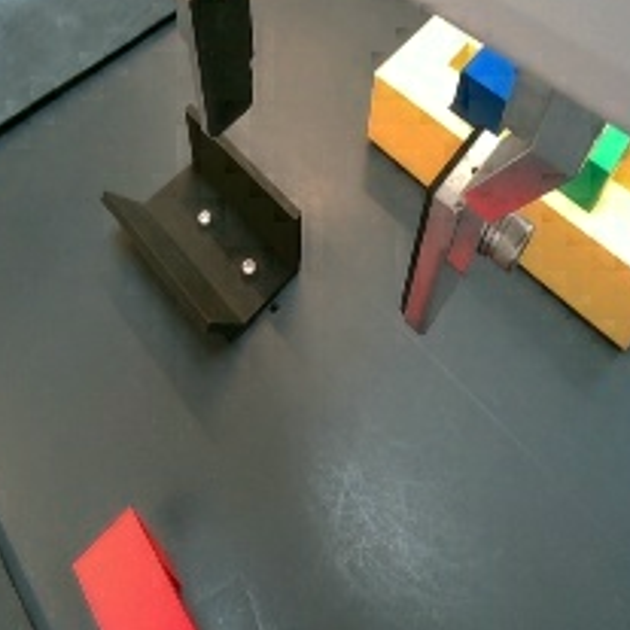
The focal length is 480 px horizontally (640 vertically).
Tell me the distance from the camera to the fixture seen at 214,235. 364 millimetres
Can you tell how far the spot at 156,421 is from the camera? 309 millimetres
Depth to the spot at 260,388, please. 322 millimetres
